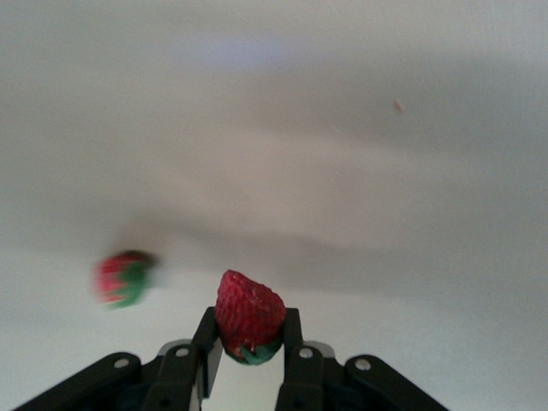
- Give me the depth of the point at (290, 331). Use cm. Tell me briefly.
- It's about 13.5 cm away.
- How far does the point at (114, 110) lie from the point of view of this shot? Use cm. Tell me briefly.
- Roughly 16.0 cm from the viewpoint.
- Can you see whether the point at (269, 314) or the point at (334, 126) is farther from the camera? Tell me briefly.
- The more distant is the point at (334, 126).
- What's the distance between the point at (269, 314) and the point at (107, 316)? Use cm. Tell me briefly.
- About 16.2 cm, straight-line.
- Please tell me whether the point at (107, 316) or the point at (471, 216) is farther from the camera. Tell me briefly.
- That would be the point at (107, 316).
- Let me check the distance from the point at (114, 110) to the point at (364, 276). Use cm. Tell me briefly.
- Roughly 16.6 cm in a straight line.
